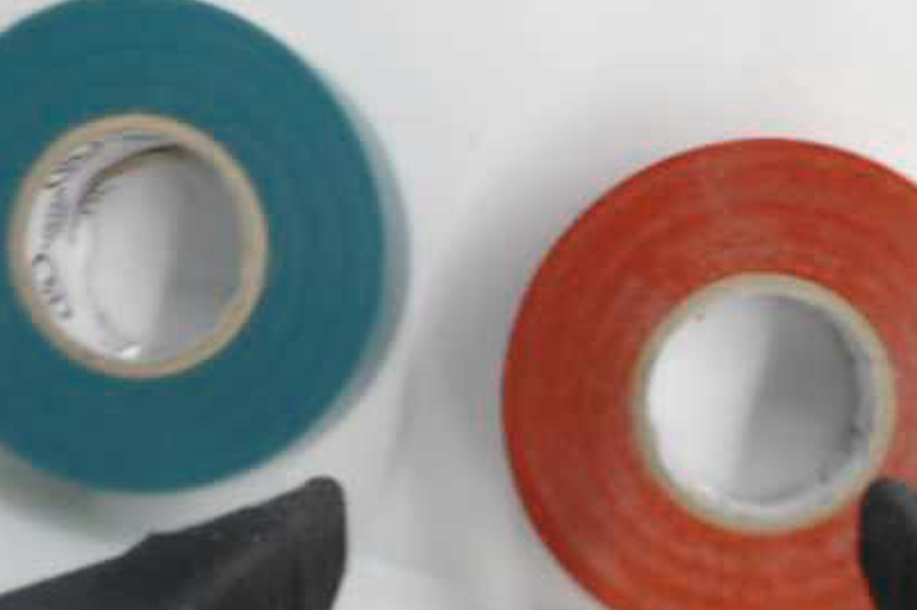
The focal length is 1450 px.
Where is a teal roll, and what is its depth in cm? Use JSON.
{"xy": [317, 219], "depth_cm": 20.5}
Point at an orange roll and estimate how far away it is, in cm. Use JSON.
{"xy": [579, 401], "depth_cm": 20.2}
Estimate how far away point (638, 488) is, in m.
0.203
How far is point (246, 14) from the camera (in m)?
0.220
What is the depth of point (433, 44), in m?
0.219
